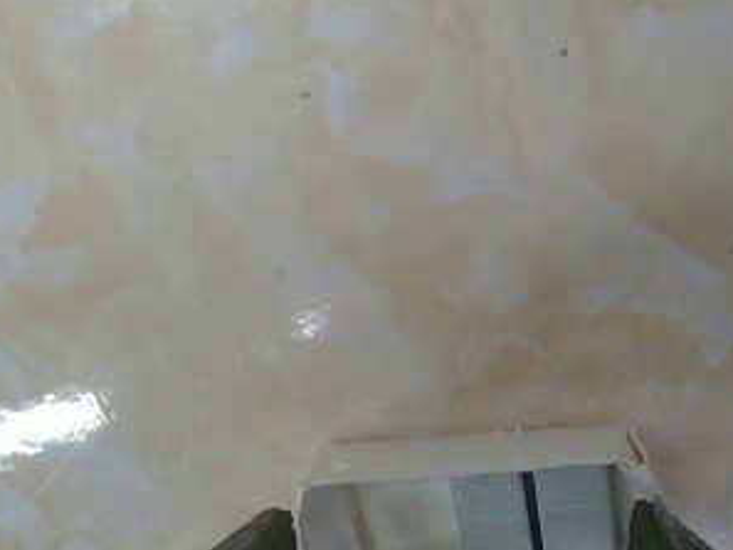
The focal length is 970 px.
Euclidean distance the staples @ (534,516) to point (213,242): 70 millimeters
closer one (the staples @ (534,516), point (677,122)): Point (677,122)
distance camera to point (107,307): 175 millimeters
estimated 3D distance, point (605,65) to point (568,60): 5 millimeters
sensor-to-point (178,418) distance: 179 millimeters
sensor-to-point (213,242) distance: 165 millimeters
